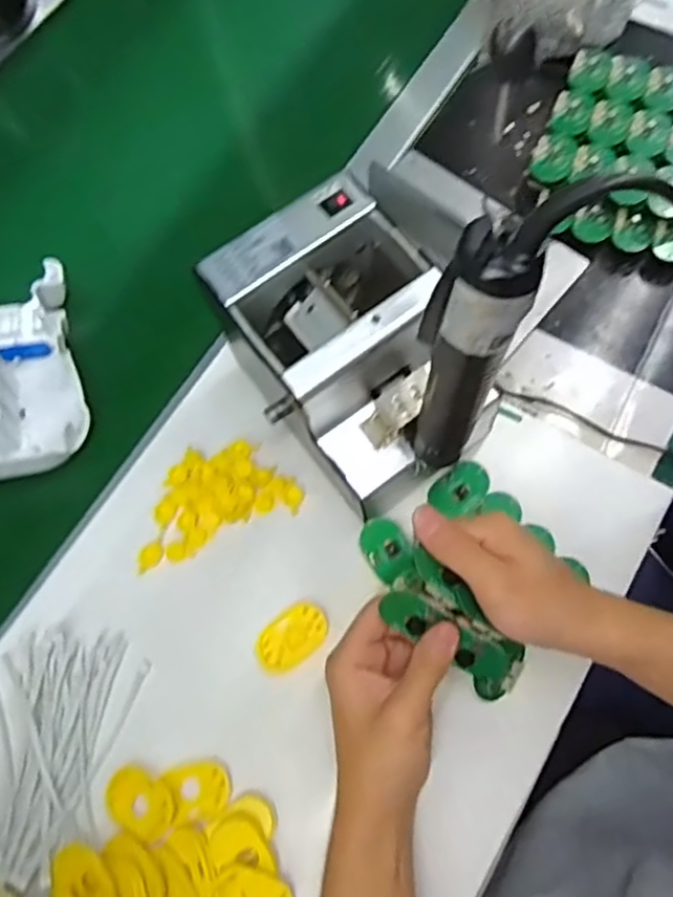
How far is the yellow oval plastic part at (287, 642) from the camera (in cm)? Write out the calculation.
Edges: (260, 665), (323, 610)
Actual span ≈ 6.2 cm
Apparent span = √((323 - 260)² + (665 - 610)²) = 84 px
Focal length ≈ 680 px
Depth = focal length · actual span / apparent span = 680 · 6.2 / 84 = 50.2 cm
